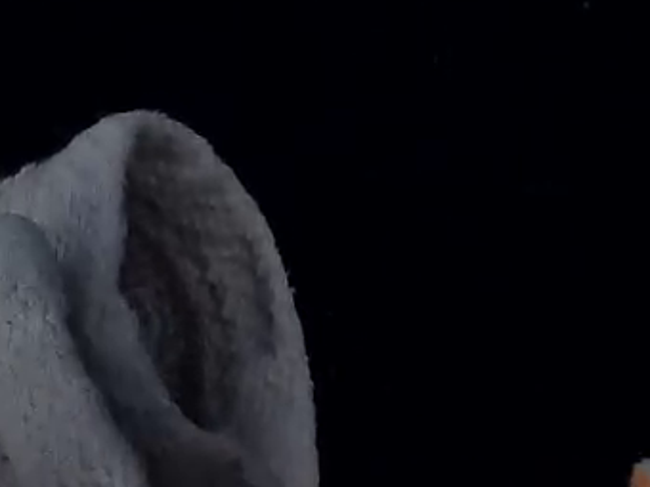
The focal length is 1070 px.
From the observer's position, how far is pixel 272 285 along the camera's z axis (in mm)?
136

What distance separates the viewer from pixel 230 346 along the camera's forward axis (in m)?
0.131

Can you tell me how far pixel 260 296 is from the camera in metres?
0.135

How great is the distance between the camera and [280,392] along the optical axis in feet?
0.432

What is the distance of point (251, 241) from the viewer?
0.136 metres

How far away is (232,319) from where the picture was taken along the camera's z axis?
132 millimetres

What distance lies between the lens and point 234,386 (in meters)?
0.130
